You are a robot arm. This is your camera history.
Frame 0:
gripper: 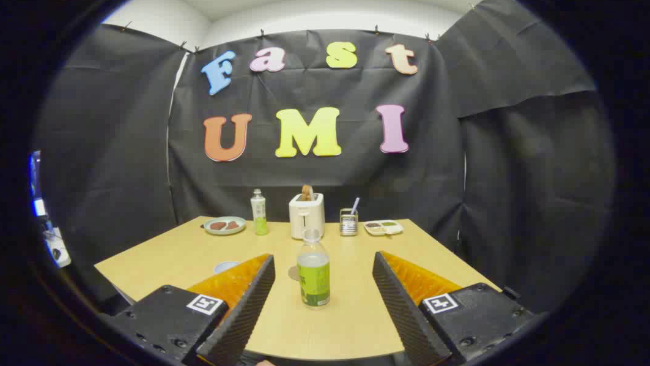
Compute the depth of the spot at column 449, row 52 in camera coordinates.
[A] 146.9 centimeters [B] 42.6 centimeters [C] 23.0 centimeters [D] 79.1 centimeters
D
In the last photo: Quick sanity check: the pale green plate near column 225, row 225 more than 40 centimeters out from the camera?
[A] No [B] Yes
B
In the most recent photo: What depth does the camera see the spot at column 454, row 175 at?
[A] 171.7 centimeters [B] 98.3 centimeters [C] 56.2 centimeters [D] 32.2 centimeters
B
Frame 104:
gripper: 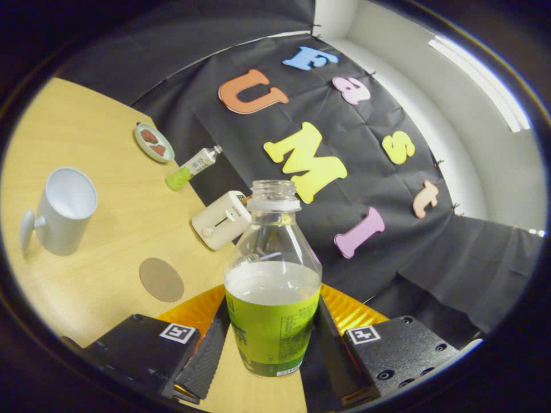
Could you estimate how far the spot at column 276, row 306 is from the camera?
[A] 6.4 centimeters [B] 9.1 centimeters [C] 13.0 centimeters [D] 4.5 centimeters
B
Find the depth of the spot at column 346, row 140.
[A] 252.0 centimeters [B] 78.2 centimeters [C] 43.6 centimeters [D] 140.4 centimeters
B
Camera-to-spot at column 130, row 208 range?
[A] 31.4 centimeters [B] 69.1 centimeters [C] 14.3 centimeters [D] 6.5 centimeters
A
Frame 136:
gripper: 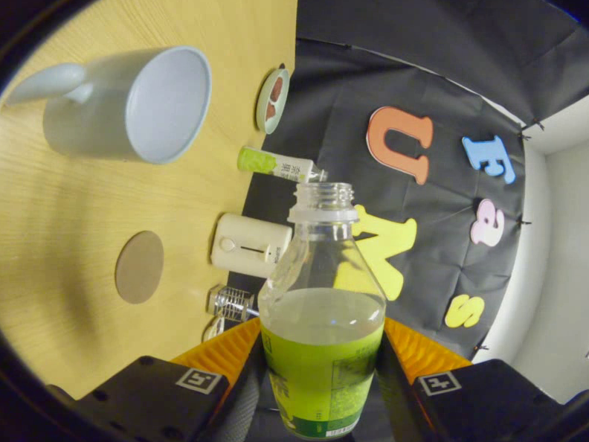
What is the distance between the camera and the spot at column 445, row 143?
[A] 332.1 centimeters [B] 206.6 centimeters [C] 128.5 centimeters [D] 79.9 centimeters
D
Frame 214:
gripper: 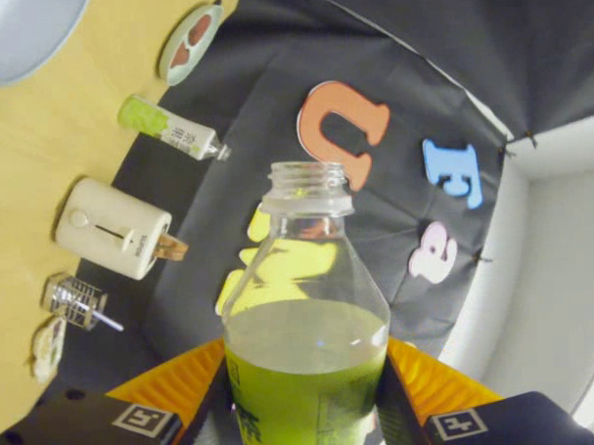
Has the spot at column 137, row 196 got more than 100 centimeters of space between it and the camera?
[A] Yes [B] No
B
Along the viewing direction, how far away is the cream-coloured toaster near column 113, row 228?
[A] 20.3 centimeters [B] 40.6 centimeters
B
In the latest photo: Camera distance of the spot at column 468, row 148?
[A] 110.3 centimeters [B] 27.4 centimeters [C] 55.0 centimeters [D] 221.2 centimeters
A
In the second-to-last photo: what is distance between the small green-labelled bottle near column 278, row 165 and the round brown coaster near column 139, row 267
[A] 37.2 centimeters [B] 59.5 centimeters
A
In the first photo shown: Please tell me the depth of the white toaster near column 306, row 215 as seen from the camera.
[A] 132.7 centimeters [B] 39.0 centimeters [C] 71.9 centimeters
C
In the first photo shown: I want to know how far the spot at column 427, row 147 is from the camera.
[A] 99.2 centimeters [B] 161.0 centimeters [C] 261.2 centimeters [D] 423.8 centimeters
A
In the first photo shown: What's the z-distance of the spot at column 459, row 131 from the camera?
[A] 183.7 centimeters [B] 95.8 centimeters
B
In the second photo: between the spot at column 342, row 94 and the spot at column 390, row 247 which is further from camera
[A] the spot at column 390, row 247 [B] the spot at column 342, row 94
A
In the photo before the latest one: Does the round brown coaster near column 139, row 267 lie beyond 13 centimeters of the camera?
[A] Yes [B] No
A
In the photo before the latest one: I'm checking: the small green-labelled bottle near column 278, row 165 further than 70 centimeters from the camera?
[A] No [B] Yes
A
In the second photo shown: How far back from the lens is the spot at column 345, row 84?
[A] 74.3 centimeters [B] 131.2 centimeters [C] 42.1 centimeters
A
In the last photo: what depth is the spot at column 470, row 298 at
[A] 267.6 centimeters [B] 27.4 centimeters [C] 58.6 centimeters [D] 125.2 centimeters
D
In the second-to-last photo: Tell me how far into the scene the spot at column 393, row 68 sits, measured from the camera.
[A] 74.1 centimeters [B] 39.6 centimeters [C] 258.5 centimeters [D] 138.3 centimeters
A
